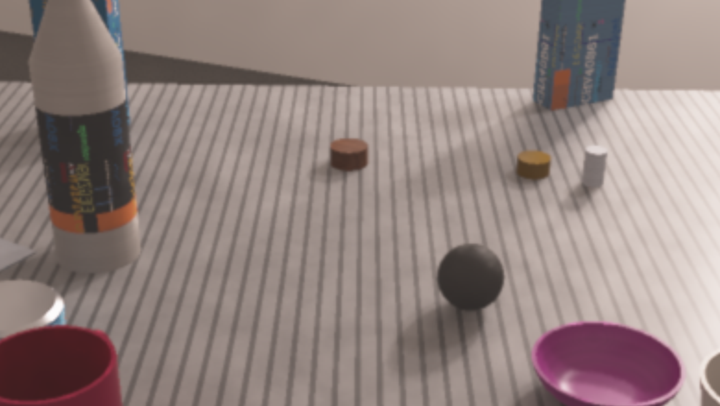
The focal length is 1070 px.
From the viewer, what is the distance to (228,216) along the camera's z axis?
1060mm

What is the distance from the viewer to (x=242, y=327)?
87.7 centimetres

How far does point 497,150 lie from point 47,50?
0.537 m

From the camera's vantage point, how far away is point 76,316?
2.922ft

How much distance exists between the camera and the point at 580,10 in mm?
1289

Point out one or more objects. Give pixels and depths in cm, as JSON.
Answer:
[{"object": "box", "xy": [580, 30], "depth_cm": 130.1}, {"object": "can", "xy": [2, 314], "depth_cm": 82.6}, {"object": "bottle", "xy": [82, 117], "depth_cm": 89.3}]

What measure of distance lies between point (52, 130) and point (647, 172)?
629mm

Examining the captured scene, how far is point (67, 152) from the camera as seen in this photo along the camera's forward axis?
0.905 m

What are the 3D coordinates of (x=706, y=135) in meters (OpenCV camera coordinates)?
(0.409, -0.079, 1.264)

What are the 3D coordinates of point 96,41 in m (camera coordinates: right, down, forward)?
(-0.215, -0.132, 0.885)

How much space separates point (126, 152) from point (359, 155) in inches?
11.79

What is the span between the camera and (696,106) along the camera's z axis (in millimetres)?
1353

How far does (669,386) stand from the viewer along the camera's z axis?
2.563 ft

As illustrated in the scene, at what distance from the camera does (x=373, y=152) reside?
1.209 metres
